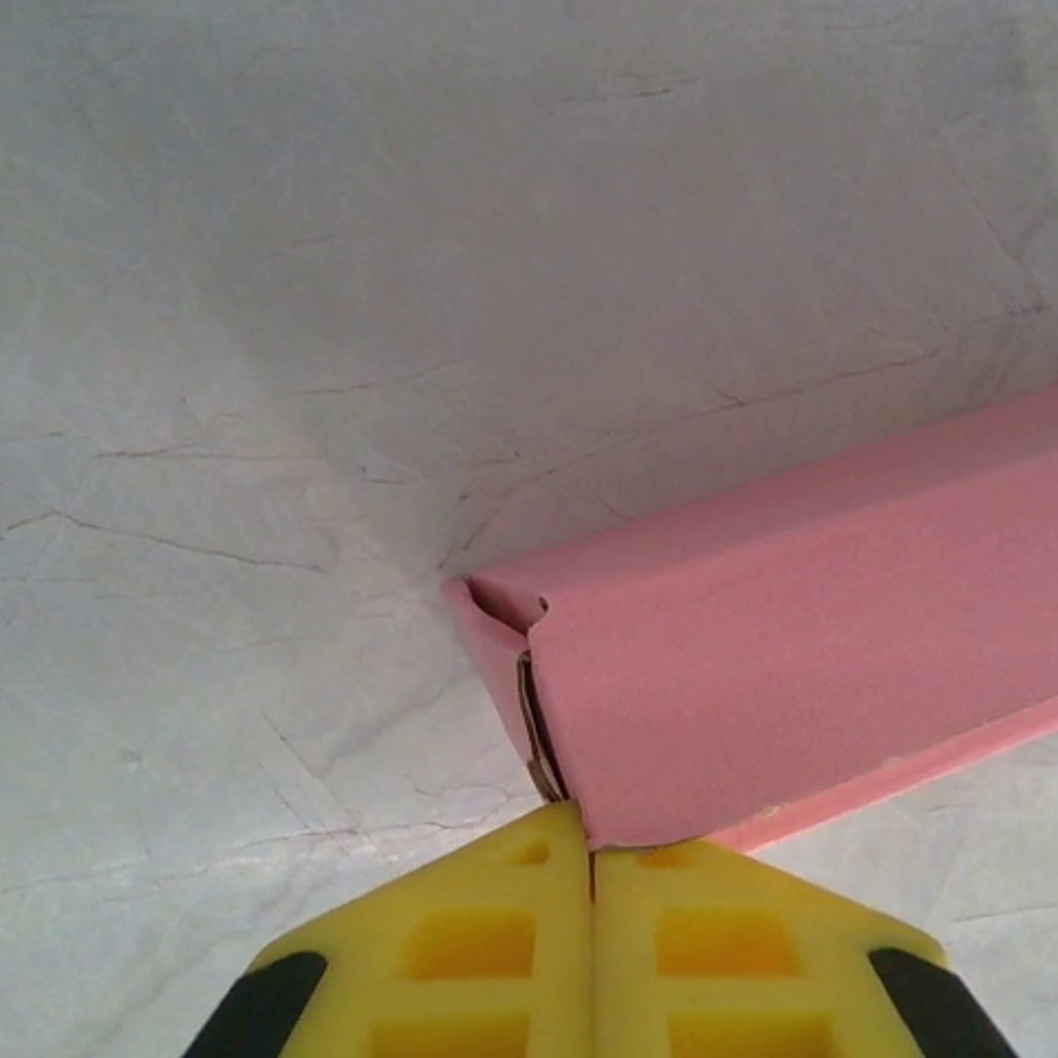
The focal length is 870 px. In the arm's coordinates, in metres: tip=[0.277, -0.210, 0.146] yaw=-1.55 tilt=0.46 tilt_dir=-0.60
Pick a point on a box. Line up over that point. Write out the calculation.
Box: pixel (975, 640)
Where the gripper would land: (449, 630)
Offset right in the image ~ 0.044 m
Offset up in the image ~ 0.022 m
Image right, in the arm's axes = (cos(yaw), sin(yaw)) = (cos(-1.55), sin(-1.55)) = (0.021, -1.000)
Image up, in the arm's axes = (-sin(yaw), cos(yaw)) = (1.000, 0.021)
Move = offset right * image right + offset up * image up = 0.044 * (0.021, -1.000) + 0.022 * (1.000, 0.021) = (0.023, -0.044) m
Target = tip + move = (0.277, -0.210) + (0.023, -0.044) = (0.300, -0.254) m
Distance to move = sqrt(0.023**2 + (-0.044)**2) = 0.050 m
Lined up before moving (within 0.02 m)? 0.050 >= 0.02, so no
